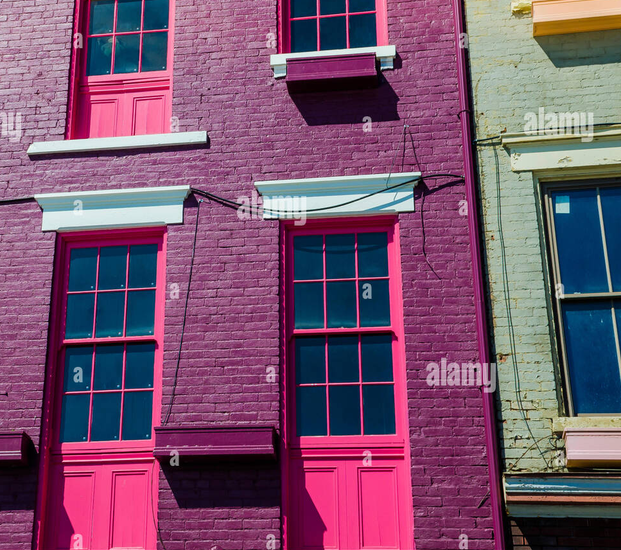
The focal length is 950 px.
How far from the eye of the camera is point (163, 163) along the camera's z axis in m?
9.54

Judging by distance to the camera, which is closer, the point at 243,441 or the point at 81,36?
the point at 243,441

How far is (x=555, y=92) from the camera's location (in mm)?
9332

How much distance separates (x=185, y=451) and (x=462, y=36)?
16.1ft

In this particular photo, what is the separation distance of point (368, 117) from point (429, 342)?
2401 millimetres

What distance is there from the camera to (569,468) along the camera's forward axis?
814 cm

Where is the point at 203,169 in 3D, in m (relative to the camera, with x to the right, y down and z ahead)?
(-1.07, -1.06, 9.48)

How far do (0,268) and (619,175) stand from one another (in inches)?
238

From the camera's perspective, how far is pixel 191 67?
9.89 metres

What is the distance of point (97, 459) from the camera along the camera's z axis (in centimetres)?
877

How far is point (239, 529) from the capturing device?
8339 millimetres

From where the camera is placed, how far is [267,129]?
31.5ft

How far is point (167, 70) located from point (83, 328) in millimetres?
2903

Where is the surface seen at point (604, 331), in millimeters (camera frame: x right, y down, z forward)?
(2634, 506, 8680)

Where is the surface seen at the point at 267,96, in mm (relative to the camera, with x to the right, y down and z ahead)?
(-442, -1833, 9723)

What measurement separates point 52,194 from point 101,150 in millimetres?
679

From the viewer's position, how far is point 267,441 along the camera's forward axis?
27.4 feet

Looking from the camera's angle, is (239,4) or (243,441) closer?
(243,441)

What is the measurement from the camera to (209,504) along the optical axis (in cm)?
844

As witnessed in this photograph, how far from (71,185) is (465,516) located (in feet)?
16.2
